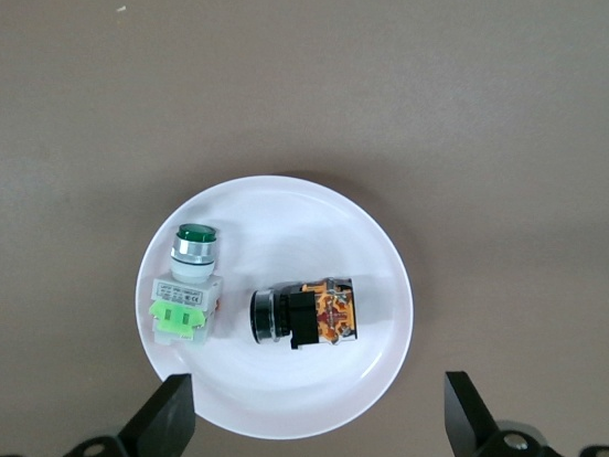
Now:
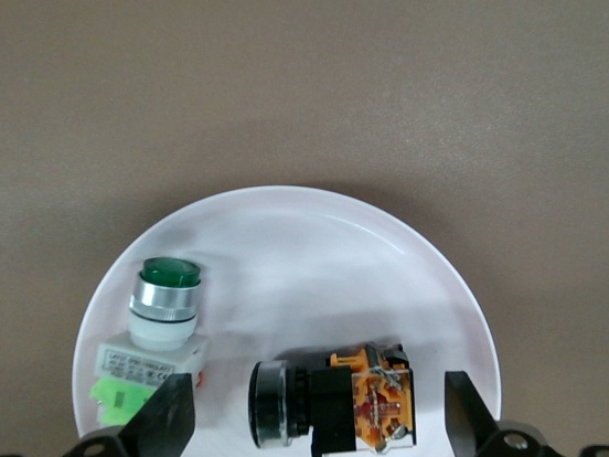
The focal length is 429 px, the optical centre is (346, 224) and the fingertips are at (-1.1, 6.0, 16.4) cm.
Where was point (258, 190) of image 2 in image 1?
[252, 178]
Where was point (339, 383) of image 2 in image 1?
[307, 300]
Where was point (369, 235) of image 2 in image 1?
[328, 207]
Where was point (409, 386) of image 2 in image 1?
[351, 302]
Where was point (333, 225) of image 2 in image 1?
[304, 201]
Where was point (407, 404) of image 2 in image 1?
[351, 313]
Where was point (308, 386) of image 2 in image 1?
[288, 304]
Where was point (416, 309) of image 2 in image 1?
[360, 255]
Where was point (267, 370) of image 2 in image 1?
[261, 295]
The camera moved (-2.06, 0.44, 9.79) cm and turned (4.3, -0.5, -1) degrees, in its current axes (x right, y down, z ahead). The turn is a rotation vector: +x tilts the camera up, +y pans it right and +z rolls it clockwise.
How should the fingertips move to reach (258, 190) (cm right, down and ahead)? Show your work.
In image 1: (252, 178)
Lens distortion: small
Without the rotation = (252, 178) rotated by (-4.3, 0.5, 1) degrees = (257, 209)
Shift in y = 209 − 190 = 19 px
Pixels from centre = 209 − 224 = -15 px
Depth = (focal length × move down − pixels from centre × move ahead) ÷ shift = (429 × 0.44 − (-15) × 9.79) ÷ 19 = (188.76 − (-146.85)) ÷ 19 = 335.61 ÷ 19 = 17.7 cm
Right of the camera = (x − centre x) × depth ÷ focal length = (258 − 346) × 17.7 ÷ 429 = -3.6 cm
Down from the camera = (y − centre y) × depth ÷ focal length = (190 − 224) × 17.7 ÷ 429 = -1.4 cm
Offset = (right, down, depth) − fingertips = (-3.6, -1.4, 17.7) − (-1.1, 6.0, 16.4) = (-2.5, -7.4, 1.3) cm
Between the fingers? no
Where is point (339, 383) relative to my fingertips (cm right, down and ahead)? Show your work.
In image 1: (307, 300)
Lens distortion: small
Without the rotation = (307, 300) rotated by (-4.3, 0.5, 1) degrees = (309, 333)
Shift in y = 333 − 383 = -50 px
Pixels from centre = 333 − 224 = 109 px
Depth = (focal length × move down − pixels from centre × move ahead) ÷ shift = (429 × 0.44 − 109 × 9.79) ÷ (-50) = (188.76 − 1067.11) ÷ (-50) = -878.35 ÷ (-50) = 17.6 cm
Right of the camera = (x − centre x) × depth ÷ focal length = (339 − 346) × 17.6 ÷ 429 = -0.3 cm
Down from the camera = (y − centre y) × depth ÷ focal length = (383 − 224) × 17.6 ÷ 429 = 6.5 cm
Offset = (right, down, depth) − fingertips = (-0.3, 6.5, 17.6) − (-1.1, 6.0, 16.4) = (0.8, 0.5, 1.2) cm
Between the fingers? maybe
